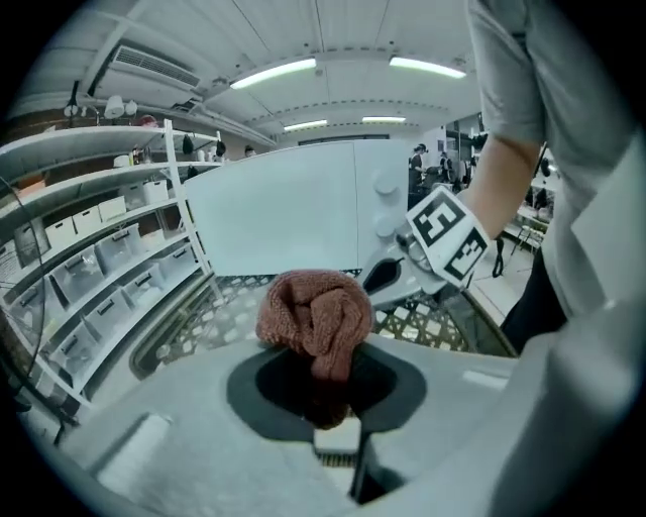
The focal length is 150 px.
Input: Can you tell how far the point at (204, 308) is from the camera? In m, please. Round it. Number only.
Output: 0.29
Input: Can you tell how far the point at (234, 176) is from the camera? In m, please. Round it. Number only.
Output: 0.25
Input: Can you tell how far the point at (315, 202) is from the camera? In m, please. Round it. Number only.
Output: 0.27
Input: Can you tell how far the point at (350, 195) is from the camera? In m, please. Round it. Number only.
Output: 0.26
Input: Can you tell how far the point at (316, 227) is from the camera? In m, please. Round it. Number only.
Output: 0.29
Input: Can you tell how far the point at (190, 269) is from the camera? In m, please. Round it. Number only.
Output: 1.49
